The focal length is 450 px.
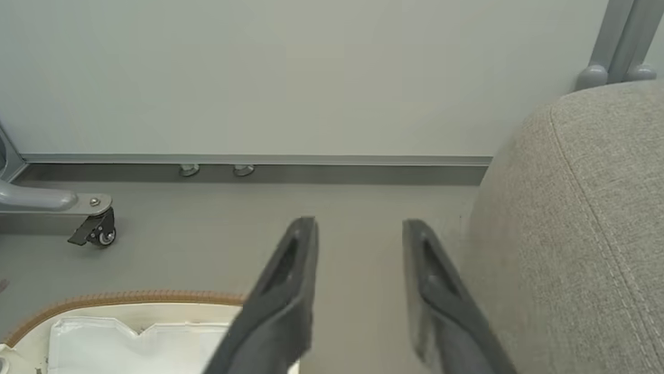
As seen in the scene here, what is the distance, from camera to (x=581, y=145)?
0.311 m

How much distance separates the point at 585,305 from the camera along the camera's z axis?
0.238 meters

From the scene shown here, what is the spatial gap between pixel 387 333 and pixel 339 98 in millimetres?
347

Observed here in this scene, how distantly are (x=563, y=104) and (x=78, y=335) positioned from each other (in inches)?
20.42

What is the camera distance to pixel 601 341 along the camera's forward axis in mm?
219

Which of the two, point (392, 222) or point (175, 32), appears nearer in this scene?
point (175, 32)

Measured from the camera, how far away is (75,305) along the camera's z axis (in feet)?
1.498

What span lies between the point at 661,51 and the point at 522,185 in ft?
1.406

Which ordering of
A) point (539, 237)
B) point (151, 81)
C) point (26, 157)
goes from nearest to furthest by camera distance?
point (539, 237) < point (151, 81) < point (26, 157)

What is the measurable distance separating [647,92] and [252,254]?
0.542 m

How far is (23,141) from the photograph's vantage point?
78.3 cm

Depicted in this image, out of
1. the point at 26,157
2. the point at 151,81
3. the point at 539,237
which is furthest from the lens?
the point at 26,157

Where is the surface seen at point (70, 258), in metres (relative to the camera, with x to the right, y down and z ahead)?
(-0.418, 0.115, 0.709)

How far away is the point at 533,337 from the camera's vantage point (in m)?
0.265

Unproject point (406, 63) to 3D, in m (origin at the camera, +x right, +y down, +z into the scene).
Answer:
(0.108, -0.175, 0.628)

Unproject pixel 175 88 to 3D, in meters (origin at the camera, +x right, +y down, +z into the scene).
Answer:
(-0.239, -0.151, 0.685)

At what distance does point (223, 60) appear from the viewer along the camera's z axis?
0.650m

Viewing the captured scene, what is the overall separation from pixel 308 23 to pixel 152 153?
0.367 m

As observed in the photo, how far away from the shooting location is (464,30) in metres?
0.591

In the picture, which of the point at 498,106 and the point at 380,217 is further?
the point at 380,217

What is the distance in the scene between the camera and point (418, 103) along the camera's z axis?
2.188ft

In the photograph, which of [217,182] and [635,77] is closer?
[635,77]

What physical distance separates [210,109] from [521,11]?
1.547 ft
